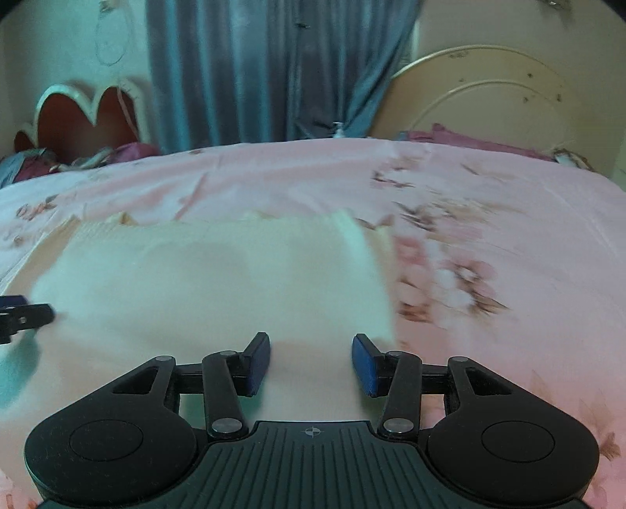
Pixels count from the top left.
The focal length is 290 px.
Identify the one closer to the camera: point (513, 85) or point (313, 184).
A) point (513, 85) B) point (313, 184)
B
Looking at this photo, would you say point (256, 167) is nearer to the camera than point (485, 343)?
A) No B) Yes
A
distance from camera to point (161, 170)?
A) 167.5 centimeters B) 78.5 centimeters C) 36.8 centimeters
C
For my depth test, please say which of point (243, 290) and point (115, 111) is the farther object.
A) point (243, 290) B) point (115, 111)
B
